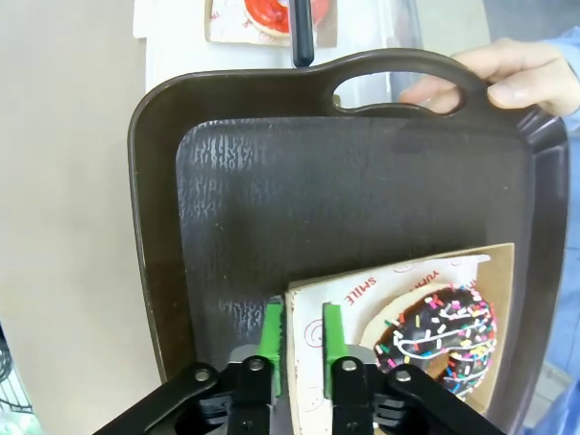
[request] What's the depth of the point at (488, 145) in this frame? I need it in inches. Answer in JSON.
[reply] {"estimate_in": 8.7}
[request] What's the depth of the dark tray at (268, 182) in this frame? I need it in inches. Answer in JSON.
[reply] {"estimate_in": 7.4}
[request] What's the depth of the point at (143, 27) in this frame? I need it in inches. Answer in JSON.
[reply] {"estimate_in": 12.5}
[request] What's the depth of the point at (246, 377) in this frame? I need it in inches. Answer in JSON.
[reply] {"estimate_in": 3.7}
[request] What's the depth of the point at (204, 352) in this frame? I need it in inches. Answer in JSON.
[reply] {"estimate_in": 7.7}
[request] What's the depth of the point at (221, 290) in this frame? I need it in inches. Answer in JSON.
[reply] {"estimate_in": 7.4}
